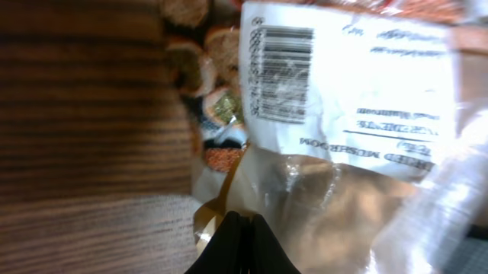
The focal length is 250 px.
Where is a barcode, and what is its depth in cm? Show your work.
Position in the image: (282, 44)
Edges: (274, 120), (283, 27)
Span in the image = √((283 − 274)² + (120 − 27)²) = 93 px
Real span ≈ 3.3 cm
Distance = focal length × real span ÷ span in the image = 250 × 3.3 ÷ 93 = 8.9 cm
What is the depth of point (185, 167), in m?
0.094
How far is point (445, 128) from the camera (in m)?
0.128
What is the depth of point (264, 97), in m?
0.092
